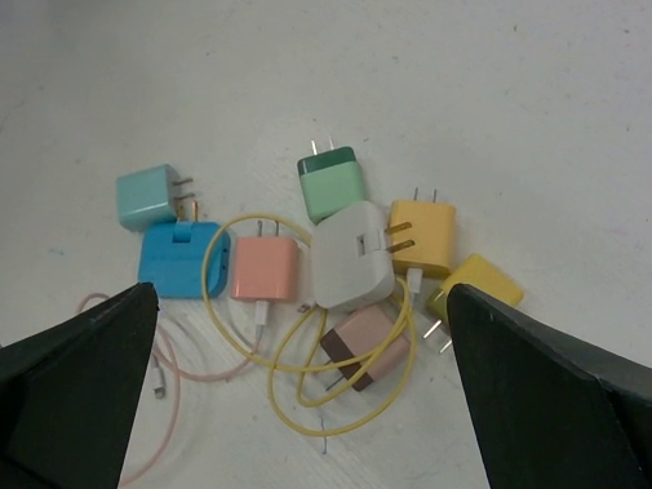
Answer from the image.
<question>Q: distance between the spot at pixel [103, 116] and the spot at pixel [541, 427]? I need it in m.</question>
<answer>0.43 meters.</answer>
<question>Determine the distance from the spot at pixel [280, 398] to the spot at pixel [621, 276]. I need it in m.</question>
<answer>0.23 meters.</answer>
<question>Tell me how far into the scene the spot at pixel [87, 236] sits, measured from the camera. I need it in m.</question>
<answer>0.40 meters.</answer>
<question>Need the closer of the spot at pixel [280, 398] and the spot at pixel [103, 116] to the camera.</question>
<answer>The spot at pixel [280, 398].</answer>
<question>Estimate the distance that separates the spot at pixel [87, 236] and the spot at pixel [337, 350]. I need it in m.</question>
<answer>0.23 meters.</answer>
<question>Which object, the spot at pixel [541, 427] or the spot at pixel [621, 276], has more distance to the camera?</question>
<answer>The spot at pixel [621, 276].</answer>
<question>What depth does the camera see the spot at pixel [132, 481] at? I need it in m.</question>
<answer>0.35 meters.</answer>
